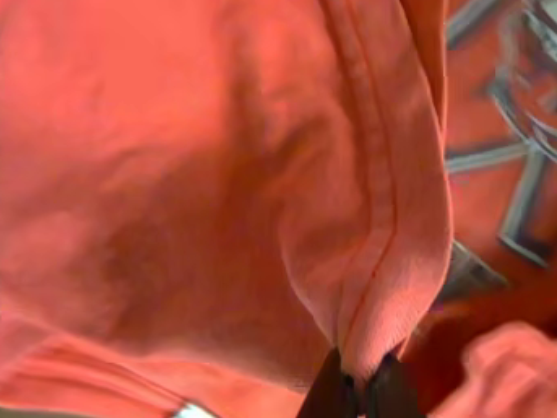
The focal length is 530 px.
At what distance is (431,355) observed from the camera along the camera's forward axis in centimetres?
23.4

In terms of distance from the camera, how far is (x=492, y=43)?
0.579 feet

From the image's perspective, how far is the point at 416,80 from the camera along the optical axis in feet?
0.53

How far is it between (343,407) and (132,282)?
154mm

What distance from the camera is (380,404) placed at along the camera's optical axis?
0.233 feet

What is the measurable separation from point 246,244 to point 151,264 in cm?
3.8

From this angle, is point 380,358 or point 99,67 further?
point 99,67

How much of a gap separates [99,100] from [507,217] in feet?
0.52

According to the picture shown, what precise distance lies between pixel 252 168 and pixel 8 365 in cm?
13.6

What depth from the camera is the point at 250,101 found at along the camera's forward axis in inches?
7.49

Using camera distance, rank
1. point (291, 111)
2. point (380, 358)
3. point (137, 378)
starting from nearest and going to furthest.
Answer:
point (380, 358), point (291, 111), point (137, 378)

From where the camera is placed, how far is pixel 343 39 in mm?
174

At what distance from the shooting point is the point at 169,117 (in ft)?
0.65

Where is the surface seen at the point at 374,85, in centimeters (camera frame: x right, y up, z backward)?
(3.2, 4.1, -17.0)

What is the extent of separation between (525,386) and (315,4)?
18.7cm

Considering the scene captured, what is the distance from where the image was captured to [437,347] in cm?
23.2

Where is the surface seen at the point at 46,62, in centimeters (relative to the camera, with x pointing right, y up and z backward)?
(-7.5, 4.8, -18.5)

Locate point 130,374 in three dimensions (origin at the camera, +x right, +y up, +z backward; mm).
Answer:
(-64, -73, -250)

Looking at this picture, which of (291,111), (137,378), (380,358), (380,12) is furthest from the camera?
(137,378)

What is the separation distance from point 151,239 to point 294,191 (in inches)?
2.36

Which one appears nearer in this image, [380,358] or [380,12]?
[380,358]

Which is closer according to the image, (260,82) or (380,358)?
(380,358)

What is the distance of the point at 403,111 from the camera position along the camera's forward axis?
0.532 ft
